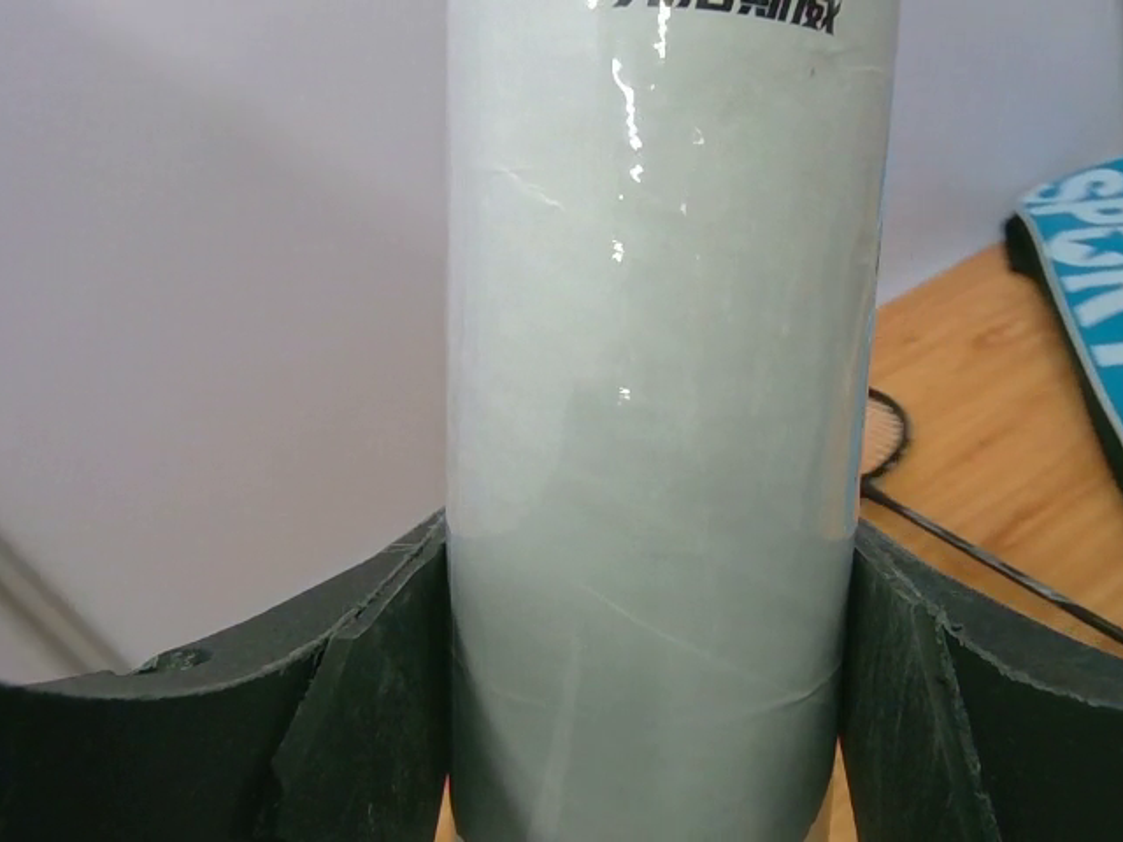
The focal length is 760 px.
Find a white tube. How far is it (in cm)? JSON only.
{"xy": [672, 130], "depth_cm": 8.2}
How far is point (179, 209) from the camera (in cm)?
55.5
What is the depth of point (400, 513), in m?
0.688
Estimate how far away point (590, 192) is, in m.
0.084
